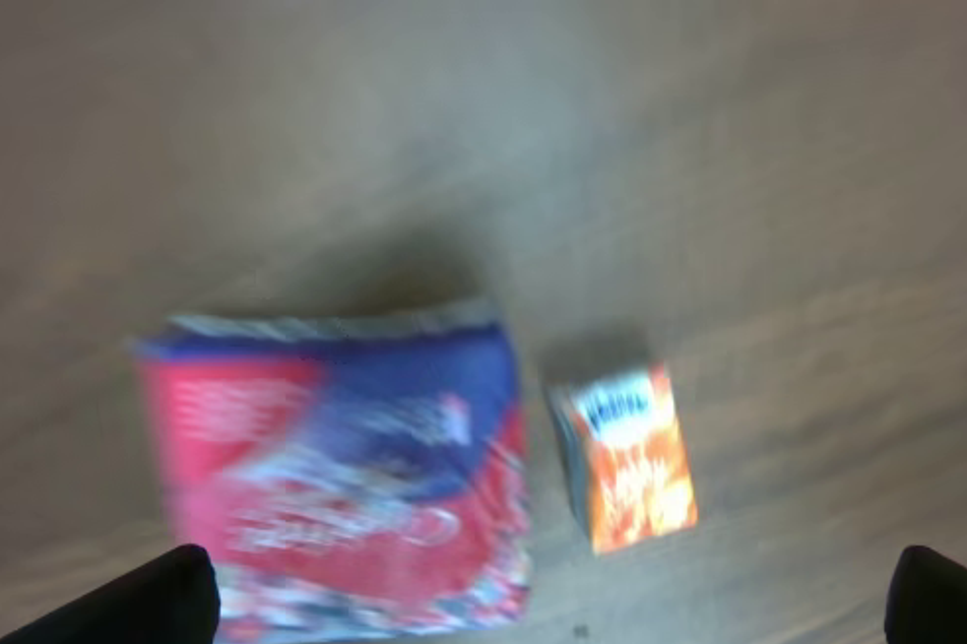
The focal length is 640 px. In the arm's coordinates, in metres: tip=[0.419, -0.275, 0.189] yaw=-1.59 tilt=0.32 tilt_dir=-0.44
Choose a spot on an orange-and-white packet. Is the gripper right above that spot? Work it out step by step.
Orange-and-white packet: at (631, 491)
Spot straight below the gripper: (484, 385)
Error right in the picture ~ 0.064 m
Error up in the picture ~ -0.053 m
Picture right, in the arm's axes = (cos(yaw), sin(yaw)) = (cos(-1.59), sin(-1.59)) = (-0.019, -1.000)
Picture up, in the arm's axes = (-sin(yaw), cos(yaw)) = (1.000, -0.019)
Move = error right * picture right + error up * picture up = 0.064 * (-0.019, -1.000) + (-0.053) * (1.000, -0.019) = (-0.054, -0.063) m
Goal = tip + move = (0.419, -0.275) + (-0.054, -0.063) = (0.365, -0.338) m
Length of the move = sqrt((-0.054)**2 + (-0.063)**2) = 0.083 m
Lined up (within 0.02 m)? 0.083 >= 0.02, so no
